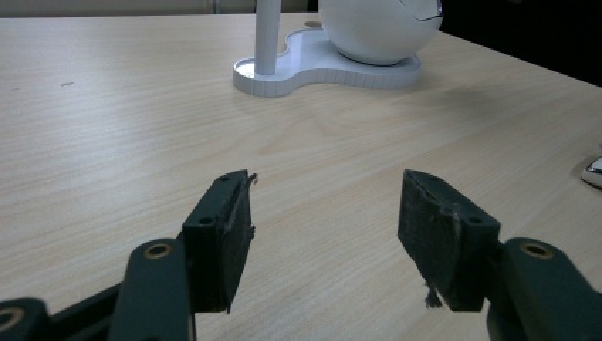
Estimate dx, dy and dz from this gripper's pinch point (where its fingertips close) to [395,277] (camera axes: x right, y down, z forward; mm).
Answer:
(35, 44, 33)

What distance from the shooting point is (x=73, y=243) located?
13.6cm

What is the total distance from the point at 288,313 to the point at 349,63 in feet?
0.902

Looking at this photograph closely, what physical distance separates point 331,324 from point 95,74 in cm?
27.7

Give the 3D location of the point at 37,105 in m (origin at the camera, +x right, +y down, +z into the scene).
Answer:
(-0.186, -0.046, 0.215)

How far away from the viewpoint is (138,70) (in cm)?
28.3

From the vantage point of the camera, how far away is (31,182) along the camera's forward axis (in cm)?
16.0

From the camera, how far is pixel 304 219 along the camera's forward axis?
168 mm

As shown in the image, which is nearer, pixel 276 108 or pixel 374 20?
pixel 276 108

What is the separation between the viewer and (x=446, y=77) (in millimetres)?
387

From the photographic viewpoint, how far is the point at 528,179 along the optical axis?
230 mm

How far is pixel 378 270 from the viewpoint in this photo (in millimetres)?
149

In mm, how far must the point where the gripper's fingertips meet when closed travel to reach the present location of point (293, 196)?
69

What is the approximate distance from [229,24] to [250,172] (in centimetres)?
33.4

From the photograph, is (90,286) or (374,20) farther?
(374,20)

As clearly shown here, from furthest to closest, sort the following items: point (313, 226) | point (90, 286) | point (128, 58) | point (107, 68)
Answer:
point (128, 58)
point (107, 68)
point (313, 226)
point (90, 286)

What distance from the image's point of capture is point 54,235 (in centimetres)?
13.8

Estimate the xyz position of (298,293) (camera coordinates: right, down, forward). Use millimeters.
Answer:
(-1, 53, 134)

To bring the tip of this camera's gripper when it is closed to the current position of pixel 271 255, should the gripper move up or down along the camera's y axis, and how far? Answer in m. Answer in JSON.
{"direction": "down", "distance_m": 0.033}

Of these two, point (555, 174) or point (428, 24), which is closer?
point (555, 174)

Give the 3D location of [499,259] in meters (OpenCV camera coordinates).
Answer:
(0.044, 0.020, 0.069)

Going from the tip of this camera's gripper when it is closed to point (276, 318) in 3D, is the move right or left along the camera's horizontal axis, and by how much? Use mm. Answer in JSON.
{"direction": "left", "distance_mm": 20}

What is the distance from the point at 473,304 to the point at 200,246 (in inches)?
2.59

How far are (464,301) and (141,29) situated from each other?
435mm

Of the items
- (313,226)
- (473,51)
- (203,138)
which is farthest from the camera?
(473,51)

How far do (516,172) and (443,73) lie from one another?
20.7 cm

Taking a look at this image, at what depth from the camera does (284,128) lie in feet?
0.782
